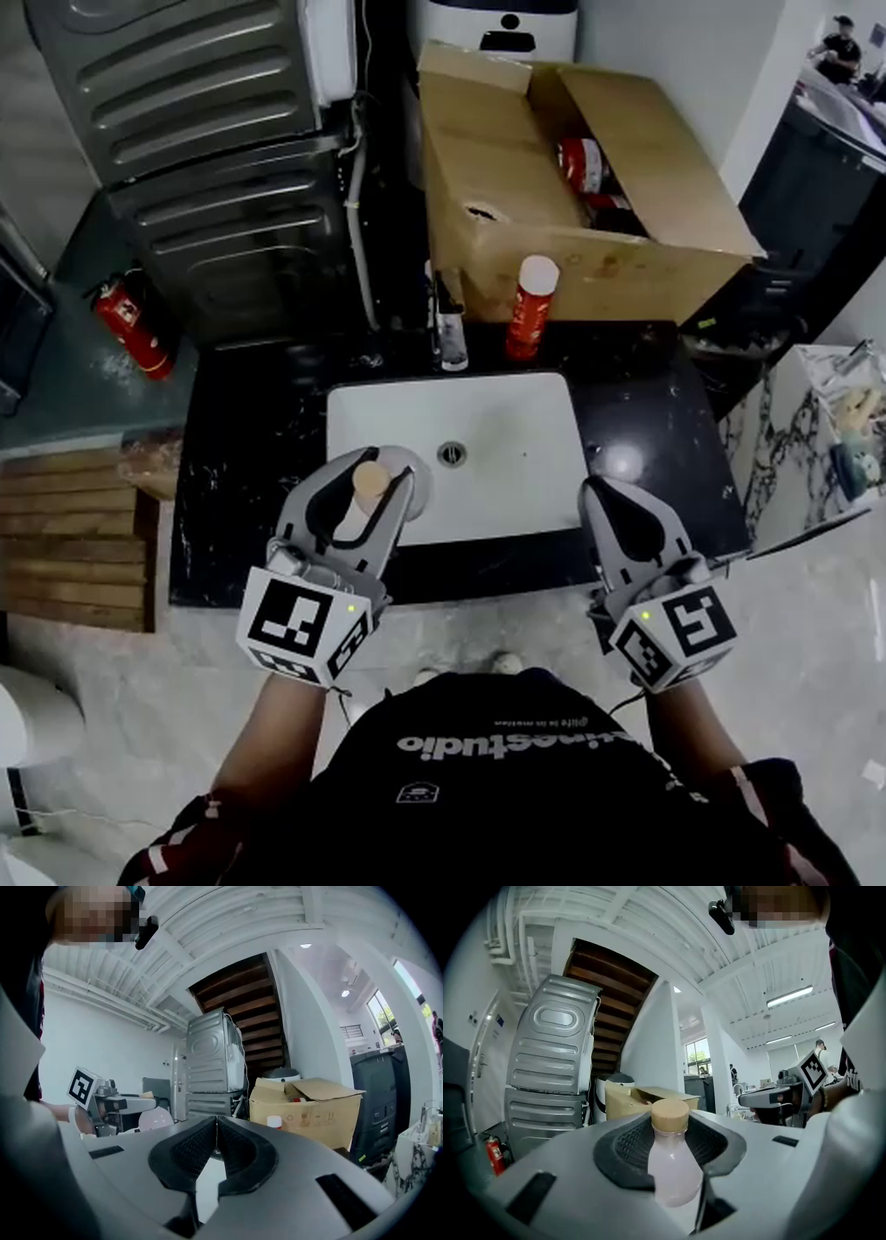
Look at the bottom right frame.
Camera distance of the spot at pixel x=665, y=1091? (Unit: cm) 90 cm.
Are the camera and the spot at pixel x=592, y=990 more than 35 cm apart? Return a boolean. True
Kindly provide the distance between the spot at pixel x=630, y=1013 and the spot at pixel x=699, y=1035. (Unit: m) Around 3.59 m.
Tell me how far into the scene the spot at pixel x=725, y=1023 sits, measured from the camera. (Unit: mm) 2615 mm from the camera.
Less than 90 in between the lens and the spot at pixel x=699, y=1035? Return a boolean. False
